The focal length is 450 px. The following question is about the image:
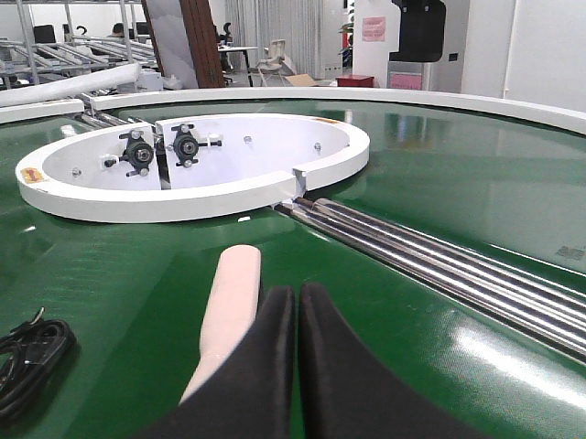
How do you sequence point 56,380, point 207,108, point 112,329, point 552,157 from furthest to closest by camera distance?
1. point 207,108
2. point 552,157
3. point 112,329
4. point 56,380

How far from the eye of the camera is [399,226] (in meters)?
0.598

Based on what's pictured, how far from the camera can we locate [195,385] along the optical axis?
0.259 m

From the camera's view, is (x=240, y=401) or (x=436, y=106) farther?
(x=436, y=106)

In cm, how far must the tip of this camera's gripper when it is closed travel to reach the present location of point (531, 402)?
27.5

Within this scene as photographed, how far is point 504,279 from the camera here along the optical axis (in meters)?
0.462

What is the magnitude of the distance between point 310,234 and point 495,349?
0.264 meters

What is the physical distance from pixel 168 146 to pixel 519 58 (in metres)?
2.849

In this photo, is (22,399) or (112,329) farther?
(112,329)

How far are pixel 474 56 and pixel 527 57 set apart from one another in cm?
38.9

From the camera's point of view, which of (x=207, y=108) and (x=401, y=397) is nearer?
(x=401, y=397)

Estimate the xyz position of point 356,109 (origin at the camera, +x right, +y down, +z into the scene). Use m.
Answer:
(0.196, -0.301, 1.420)

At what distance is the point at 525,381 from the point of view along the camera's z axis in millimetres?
332

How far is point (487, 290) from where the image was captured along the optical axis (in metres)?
0.445

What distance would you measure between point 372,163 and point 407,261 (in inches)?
15.67

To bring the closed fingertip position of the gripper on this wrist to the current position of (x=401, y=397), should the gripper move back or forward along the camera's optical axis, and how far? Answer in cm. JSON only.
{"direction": "back", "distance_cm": 5.2}

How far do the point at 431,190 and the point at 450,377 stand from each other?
41.6 cm

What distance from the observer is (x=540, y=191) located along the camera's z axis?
0.693m

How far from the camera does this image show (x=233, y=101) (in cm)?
166.5

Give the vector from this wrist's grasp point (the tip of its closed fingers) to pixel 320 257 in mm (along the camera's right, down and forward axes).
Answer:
(30, 30, 399)

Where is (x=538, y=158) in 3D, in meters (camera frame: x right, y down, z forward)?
(0.457, -0.087, 0.854)

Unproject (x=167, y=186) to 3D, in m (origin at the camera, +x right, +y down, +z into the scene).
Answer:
(-0.312, -0.047, 1.115)

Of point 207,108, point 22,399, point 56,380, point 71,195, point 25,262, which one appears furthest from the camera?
point 207,108

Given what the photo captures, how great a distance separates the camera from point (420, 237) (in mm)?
556

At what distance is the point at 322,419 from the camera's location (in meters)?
0.068

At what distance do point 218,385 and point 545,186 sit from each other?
2.510 ft

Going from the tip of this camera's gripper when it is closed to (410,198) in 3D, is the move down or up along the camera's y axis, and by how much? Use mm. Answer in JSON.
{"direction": "up", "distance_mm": 41}
